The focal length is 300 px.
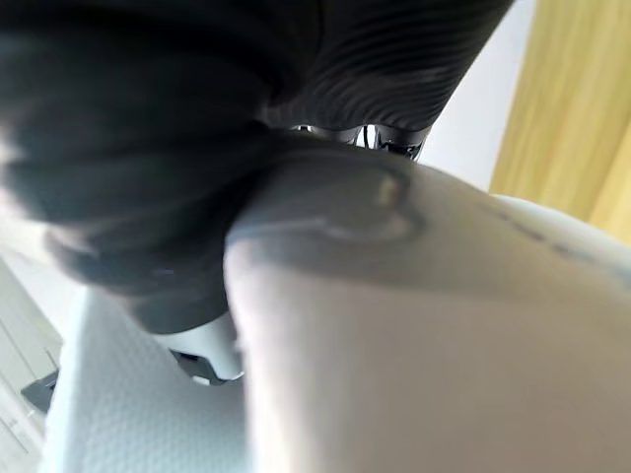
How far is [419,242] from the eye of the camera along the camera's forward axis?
0.07 meters

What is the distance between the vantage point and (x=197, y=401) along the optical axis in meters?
0.08

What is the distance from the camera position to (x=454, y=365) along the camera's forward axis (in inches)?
2.14

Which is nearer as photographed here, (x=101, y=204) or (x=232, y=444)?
(x=101, y=204)

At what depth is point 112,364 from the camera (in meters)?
0.08

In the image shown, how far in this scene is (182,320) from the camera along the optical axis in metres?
0.07

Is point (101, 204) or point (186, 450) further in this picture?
point (186, 450)

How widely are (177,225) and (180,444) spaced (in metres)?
0.06

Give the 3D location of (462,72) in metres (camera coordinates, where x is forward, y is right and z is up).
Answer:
(0.066, 0.035, 0.039)

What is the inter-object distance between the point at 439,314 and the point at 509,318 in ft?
0.05

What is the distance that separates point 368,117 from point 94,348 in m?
0.09

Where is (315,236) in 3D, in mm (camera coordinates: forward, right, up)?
(66, 2, 3)

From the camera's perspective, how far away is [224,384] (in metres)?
0.08

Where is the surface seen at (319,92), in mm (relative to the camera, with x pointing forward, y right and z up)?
(64, 3, 33)

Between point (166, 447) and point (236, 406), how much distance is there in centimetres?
1.9

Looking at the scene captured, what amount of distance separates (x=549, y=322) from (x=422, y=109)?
2.20 inches

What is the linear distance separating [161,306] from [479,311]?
65mm

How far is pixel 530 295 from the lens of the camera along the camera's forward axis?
0.210ft

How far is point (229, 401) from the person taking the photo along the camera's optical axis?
7.8 centimetres

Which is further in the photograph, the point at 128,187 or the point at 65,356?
the point at 65,356

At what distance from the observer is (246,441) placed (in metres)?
0.08
